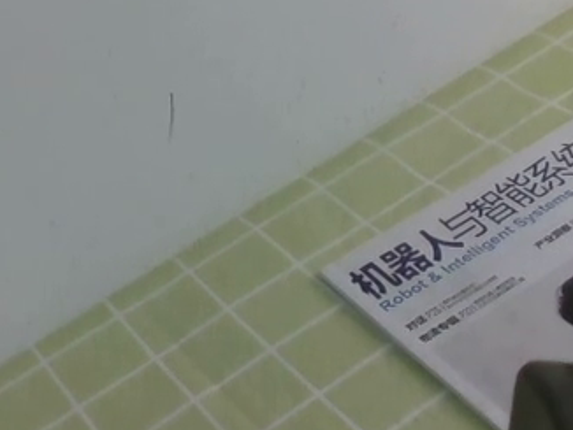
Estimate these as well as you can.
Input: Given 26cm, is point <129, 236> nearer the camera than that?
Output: no
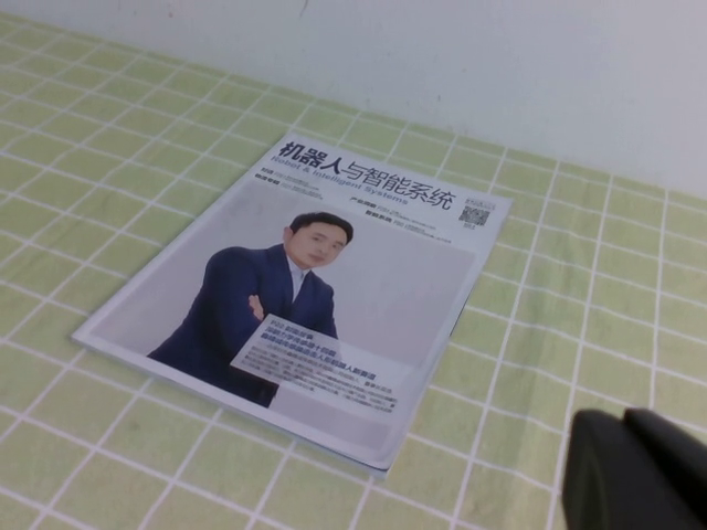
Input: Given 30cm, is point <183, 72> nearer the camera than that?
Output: no
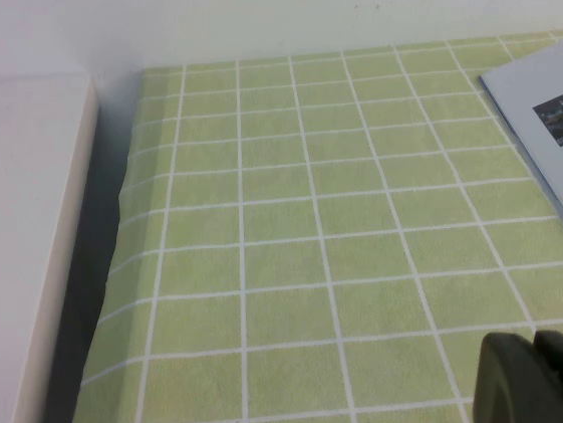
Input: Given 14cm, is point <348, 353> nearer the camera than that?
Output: no
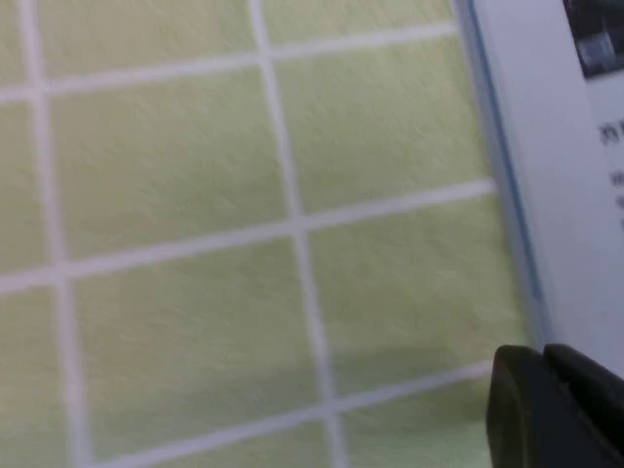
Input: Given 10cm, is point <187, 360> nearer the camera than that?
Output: no
